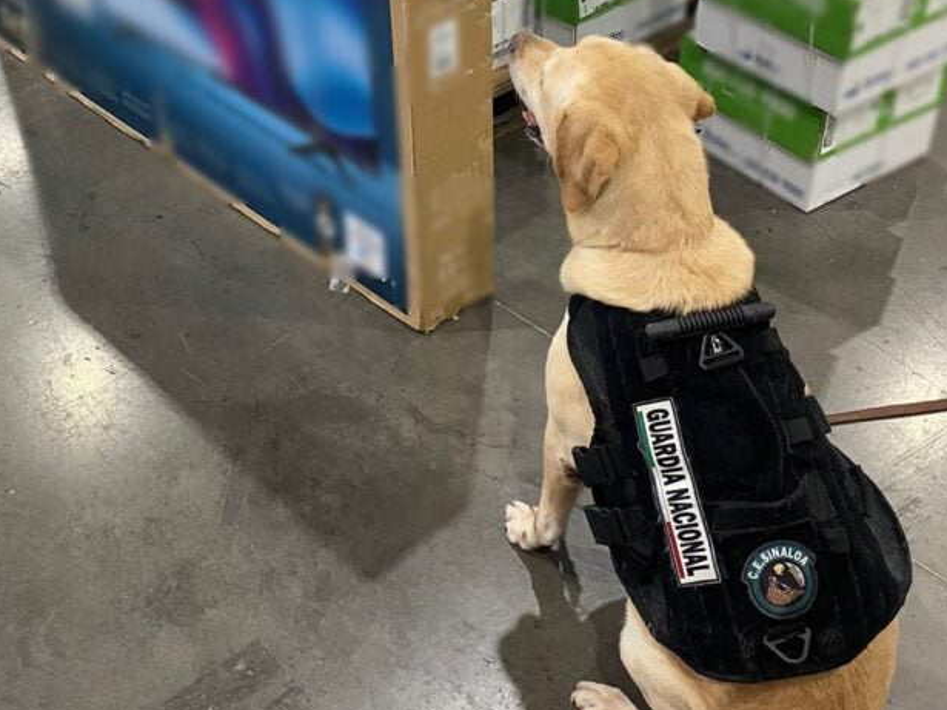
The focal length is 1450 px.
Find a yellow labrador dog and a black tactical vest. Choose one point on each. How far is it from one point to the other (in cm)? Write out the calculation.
Yellow labrador dog: at (676, 274), depth ≈ 135.0 cm
Black tactical vest: at (732, 495), depth ≈ 131.9 cm
Gap across the image ≈ 20.5 cm
Depth gap = 135.0 − 131.9 = 3.1 cm
Total distance = √(gap across the image² + depth gap²) = √(20.5² + 3.1²) = 20.7 cm
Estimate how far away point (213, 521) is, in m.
1.816
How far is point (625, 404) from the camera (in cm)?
135.5
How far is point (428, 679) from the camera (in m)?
1.617
